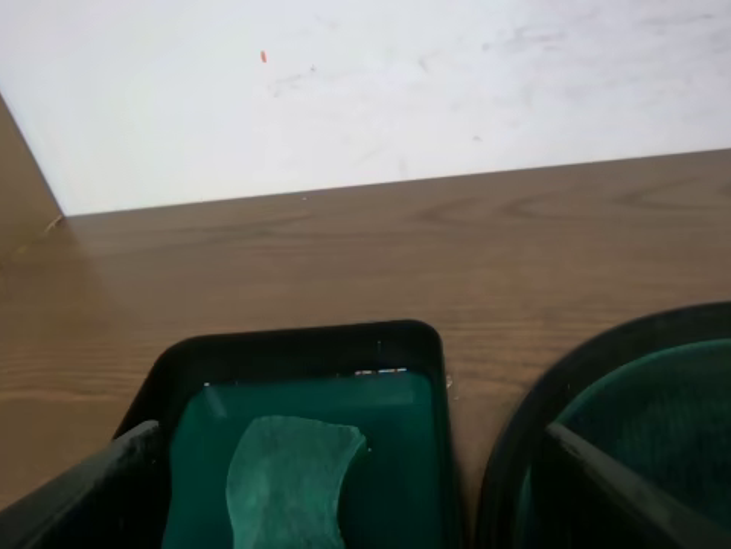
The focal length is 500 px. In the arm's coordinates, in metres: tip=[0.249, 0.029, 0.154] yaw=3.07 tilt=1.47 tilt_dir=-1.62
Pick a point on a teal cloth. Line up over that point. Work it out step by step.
Teal cloth: at (291, 481)
Spot straight below the gripper: below the picture
Gap right in the picture ~ -0.051 m
Gap up in the picture ~ 0.092 m
Picture right, in the arm's axes = (cos(yaw), sin(yaw)) = (cos(3.07), sin(3.07)) = (-0.997, 0.072)
Picture up, in the arm's axes = (-sin(yaw), cos(yaw)) = (-0.072, -0.997)
Move = gap right * picture right + gap up * picture up = -0.051 * (-0.997, 0.072) + 0.092 * (-0.072, -0.997) = (0.044, -0.095) m
Target = tip + move = (0.249, 0.029) + (0.044, -0.095) = (0.293, -0.066) m
Length of the move = sqrt(0.044**2 + (-0.095)**2) = 0.105 m
Lined up before moving (within 0.02 m)? 0.105 >= 0.02, so no
